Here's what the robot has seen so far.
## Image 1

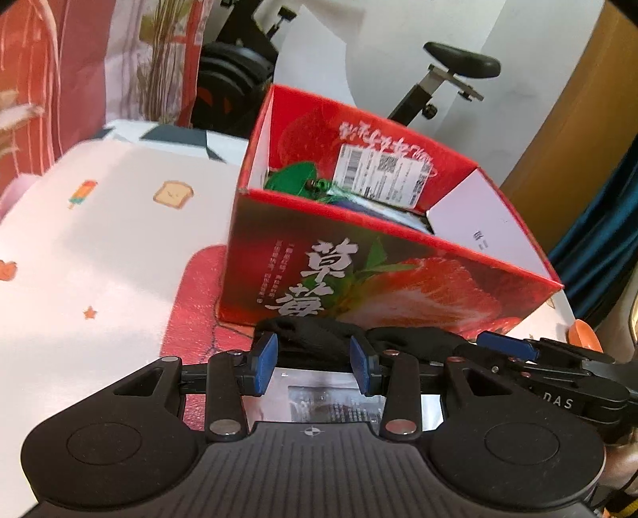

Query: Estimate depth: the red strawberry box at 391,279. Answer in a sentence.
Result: Measured from the camera, the red strawberry box at 391,279 is 196 mm away.
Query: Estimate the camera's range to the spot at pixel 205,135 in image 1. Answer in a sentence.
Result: The spot at pixel 205,135 in image 1 appears at a camera distance of 423 mm.
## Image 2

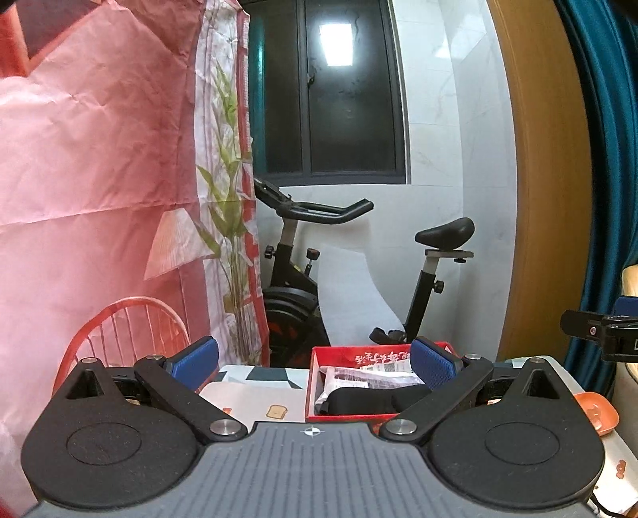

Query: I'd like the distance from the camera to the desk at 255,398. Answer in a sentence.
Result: The estimated depth of the desk at 255,398 from the camera is 649 mm.
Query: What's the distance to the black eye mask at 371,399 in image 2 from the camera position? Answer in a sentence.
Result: The black eye mask at 371,399 in image 2 appears at a camera distance of 487 mm.
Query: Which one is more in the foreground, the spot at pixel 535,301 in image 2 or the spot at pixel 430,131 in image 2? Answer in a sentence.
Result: Of the spot at pixel 535,301 in image 2 and the spot at pixel 430,131 in image 2, the one in front from the camera's view is the spot at pixel 535,301 in image 2.
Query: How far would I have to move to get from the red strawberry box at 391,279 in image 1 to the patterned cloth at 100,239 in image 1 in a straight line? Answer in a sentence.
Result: The distance of the red strawberry box at 391,279 in image 1 from the patterned cloth at 100,239 in image 1 is about 267 mm.
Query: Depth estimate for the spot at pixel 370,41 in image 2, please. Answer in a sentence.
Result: As far as I can tell, the spot at pixel 370,41 in image 2 is 1303 mm from the camera.
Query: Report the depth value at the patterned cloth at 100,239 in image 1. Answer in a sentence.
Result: The camera sees the patterned cloth at 100,239 in image 1 at a depth of 236 mm.
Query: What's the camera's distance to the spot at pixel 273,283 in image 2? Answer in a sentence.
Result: The spot at pixel 273,283 in image 2 is at a depth of 1234 mm.
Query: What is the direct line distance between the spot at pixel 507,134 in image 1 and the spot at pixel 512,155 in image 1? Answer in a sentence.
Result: The Euclidean distance from the spot at pixel 507,134 in image 1 to the spot at pixel 512,155 in image 1 measures 88 mm.
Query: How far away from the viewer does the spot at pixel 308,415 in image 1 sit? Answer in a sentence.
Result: The distance from the camera to the spot at pixel 308,415 in image 1 is 185 mm.
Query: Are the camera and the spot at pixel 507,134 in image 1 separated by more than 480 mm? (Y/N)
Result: Y.
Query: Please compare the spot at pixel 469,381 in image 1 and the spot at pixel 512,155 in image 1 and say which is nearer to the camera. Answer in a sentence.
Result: The spot at pixel 469,381 in image 1 and the spot at pixel 512,155 in image 1 differ in depth, and the closer of them is the spot at pixel 469,381 in image 1.
